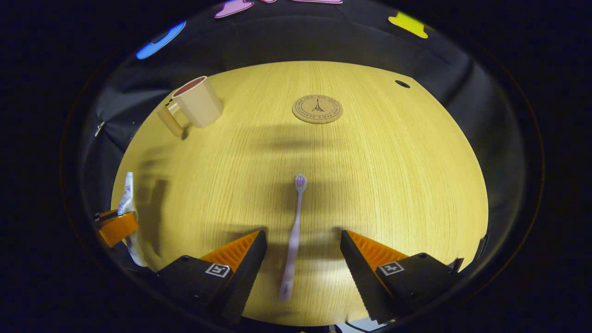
Could you estimate how far the cup at (196, 106) is from the camera?

20.3cm

How far does the pink toothbrush at (294, 235) lie from the point of view of this shot?

15.5cm

Give me the direct distance from the pink toothbrush at (294, 235) to the cup at (196, 106).

28.9cm

If I'm looking through this camera, how far away is point (335, 158)?

20.3cm

Hey, which is nearer the camera, point (262, 83) or point (417, 162)?

point (417, 162)

How far does point (241, 103) lie from the point of view of this shot?

28.5cm

